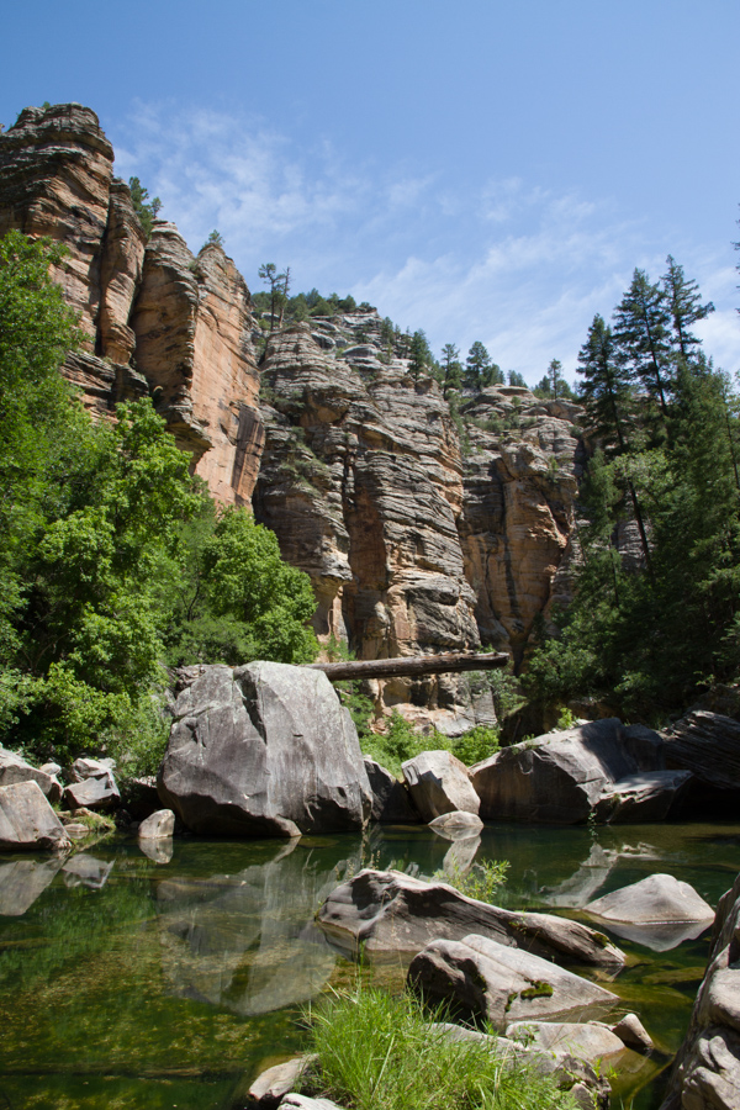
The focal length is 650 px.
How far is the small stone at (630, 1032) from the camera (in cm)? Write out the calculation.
Edge pixels: (625, 1015), (651, 1049)
True size ≈ 27.1 cm
Size in the image = √((651 − 625)² + (1049 − 1015)²) = 43 px
Distance = focal length × true size ÷ size in the image = 650 × 27.1 ÷ 43 = 409.7 cm
